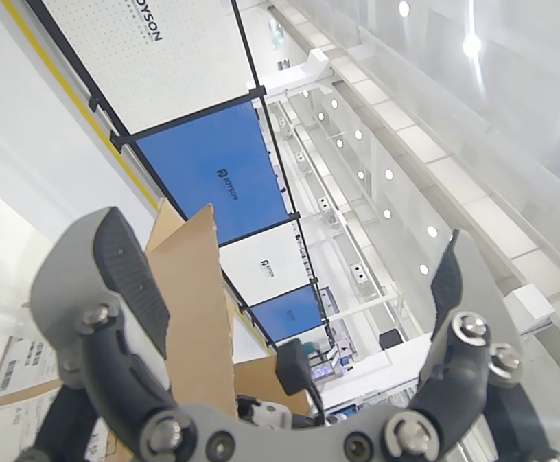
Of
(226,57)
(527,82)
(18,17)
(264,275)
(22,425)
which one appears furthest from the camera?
(527,82)

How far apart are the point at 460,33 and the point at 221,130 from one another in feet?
27.124

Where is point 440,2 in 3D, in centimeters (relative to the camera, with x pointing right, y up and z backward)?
(410.4, 588.3, -784.9)

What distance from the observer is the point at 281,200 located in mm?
3308

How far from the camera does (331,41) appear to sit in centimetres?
1129.0

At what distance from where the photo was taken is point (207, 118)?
8.180 ft

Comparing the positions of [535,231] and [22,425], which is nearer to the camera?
[22,425]

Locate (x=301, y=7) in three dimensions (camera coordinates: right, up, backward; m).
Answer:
(0.793, 8.427, -11.799)

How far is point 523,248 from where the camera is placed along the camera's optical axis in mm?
7417

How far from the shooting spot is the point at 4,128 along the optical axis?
1366 mm

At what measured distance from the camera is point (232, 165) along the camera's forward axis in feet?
9.393

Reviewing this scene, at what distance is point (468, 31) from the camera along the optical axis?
7448mm

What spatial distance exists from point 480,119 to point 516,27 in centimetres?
218.2

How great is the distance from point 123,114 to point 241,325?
117.59 inches

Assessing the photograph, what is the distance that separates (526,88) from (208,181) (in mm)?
7708

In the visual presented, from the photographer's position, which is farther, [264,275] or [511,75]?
[511,75]

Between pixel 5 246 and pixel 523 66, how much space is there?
916.2 centimetres

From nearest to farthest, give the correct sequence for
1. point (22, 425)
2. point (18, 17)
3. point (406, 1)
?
point (22, 425)
point (18, 17)
point (406, 1)

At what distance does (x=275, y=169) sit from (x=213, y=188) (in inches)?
23.73

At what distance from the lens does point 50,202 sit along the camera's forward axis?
1.516 metres

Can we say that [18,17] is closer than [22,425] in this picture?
No

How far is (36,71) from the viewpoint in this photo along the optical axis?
1.721m

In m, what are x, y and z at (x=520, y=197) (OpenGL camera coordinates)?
(5.964, 0.825, -7.797)
